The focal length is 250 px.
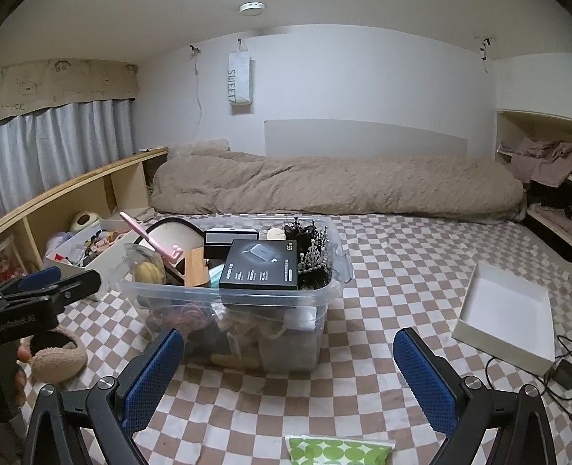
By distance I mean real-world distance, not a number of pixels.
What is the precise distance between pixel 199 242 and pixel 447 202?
3.230 ft

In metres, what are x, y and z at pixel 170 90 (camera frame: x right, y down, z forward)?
(-0.696, -0.886, 1.220)

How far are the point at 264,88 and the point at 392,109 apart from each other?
68.6 cm

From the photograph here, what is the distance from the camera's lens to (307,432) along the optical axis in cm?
27.2

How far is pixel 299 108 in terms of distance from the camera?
1.207 metres

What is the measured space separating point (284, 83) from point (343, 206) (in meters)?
0.742

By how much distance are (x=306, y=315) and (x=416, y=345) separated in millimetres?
244

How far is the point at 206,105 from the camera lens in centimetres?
124.8

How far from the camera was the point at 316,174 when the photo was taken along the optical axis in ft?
3.657

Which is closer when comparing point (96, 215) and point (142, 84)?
point (96, 215)

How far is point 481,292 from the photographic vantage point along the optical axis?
1.680ft

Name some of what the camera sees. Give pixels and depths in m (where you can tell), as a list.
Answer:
- spiky dark tiara (312, 243): 0.413 m
- checked bedsheet (388, 271): 0.657 m
- shallow white box lid (508, 315)

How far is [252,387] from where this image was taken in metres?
0.357

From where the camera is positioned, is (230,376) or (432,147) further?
(432,147)

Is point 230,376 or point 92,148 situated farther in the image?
point 92,148

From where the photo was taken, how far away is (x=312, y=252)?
39.3 centimetres

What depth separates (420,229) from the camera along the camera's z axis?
0.889 metres

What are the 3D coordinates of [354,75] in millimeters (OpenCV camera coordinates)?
(351, -841, 1088)
